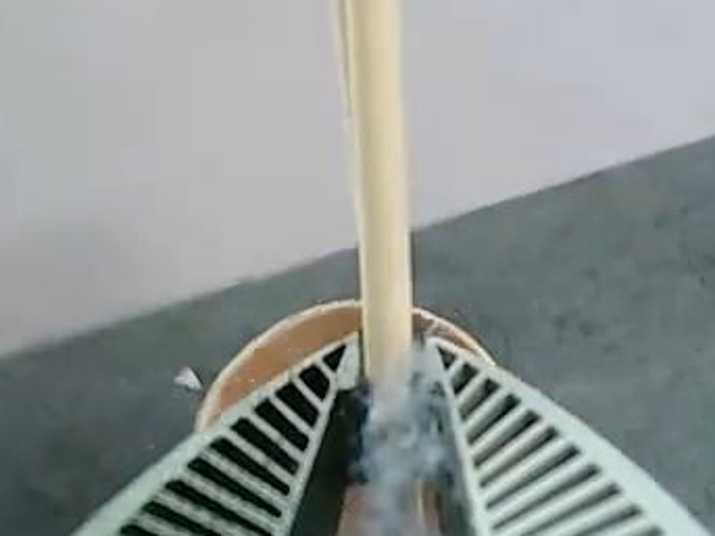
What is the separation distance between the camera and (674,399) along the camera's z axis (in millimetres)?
419

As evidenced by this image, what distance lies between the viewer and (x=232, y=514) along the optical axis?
10.1 cm

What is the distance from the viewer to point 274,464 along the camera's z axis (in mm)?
110

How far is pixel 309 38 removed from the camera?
1.272 ft

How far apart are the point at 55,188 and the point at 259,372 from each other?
20.5 centimetres

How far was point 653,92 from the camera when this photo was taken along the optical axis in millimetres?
481

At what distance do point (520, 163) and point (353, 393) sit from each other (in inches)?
14.83

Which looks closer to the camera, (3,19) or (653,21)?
(3,19)

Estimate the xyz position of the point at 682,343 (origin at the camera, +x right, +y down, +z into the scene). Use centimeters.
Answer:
(15.3, 3.5, 43.8)

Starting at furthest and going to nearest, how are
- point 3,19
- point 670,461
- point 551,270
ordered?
1. point 551,270
2. point 670,461
3. point 3,19

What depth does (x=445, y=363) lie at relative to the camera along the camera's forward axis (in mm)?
129

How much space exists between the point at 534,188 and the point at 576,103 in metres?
0.056

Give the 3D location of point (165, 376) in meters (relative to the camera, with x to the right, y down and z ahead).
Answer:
(-0.088, 0.050, 0.445)

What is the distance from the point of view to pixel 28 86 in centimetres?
36.5

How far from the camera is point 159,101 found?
388 mm

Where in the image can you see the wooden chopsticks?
(361, 28)

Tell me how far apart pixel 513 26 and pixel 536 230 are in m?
0.116

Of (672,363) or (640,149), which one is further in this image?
(640,149)
